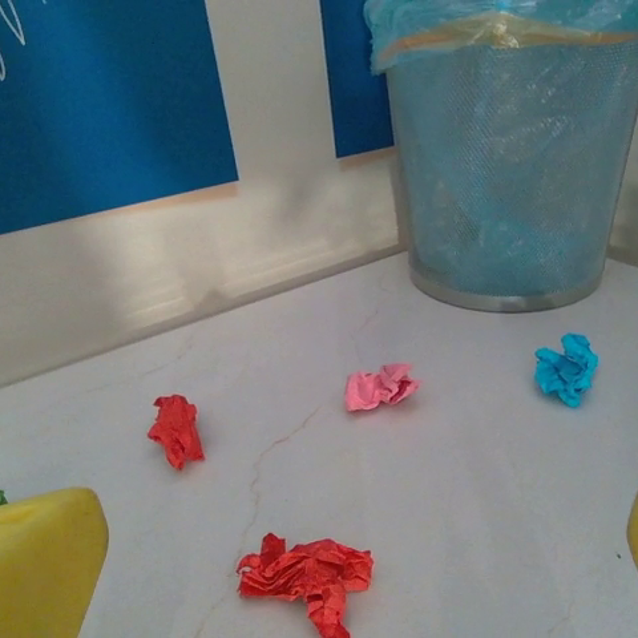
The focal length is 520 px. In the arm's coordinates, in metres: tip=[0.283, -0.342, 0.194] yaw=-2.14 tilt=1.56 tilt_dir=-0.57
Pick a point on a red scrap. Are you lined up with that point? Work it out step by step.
Red scrap: pixel (306, 573)
Spot straight below the gripper: below the image
Gap right in the image ≈ -0.040 m
Gap up in the image ≈ 0.110 m
Image right, in the arm's axes = (cos(yaw), sin(yaw)) = (cos(-2.14), sin(-2.14)) = (-0.539, -0.842)
Image up, in the arm's axes = (-sin(yaw), cos(yaw)) = (0.842, -0.539)
Move = gap right × image right + gap up × image up = -0.040 × (-0.539, -0.842) + 0.110 × (0.842, -0.539) = (0.114, -0.026) m
New position = tip + move = (0.283, -0.342) + (0.114, -0.026) = (0.397, -0.368) m
Distance to move = √(0.114² + (-0.026)²) = 0.117 m
Lined up (within 0.02 m)? 0.117 ≥ 0.02, so no
